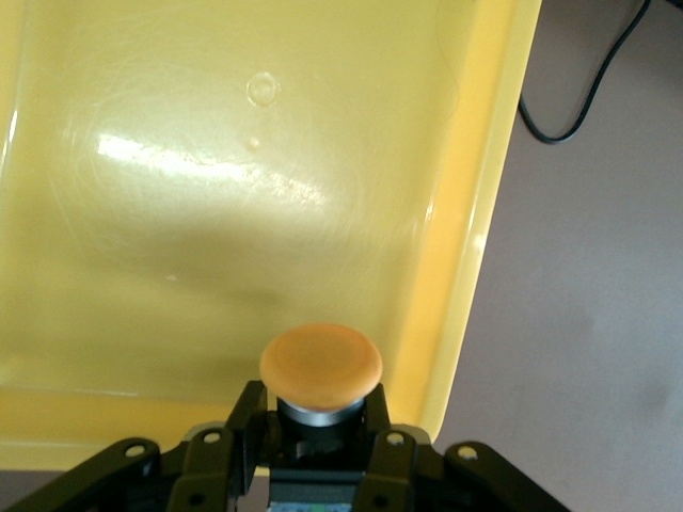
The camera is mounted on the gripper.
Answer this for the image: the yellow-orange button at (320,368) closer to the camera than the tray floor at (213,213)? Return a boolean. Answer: True
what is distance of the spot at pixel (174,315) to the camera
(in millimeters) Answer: 216 millimeters.
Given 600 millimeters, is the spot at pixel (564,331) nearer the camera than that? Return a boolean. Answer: True
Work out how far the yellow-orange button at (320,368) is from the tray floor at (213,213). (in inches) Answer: 4.7 inches.
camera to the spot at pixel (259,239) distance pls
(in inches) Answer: 8.8 inches.
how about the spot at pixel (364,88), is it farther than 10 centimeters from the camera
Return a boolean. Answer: True
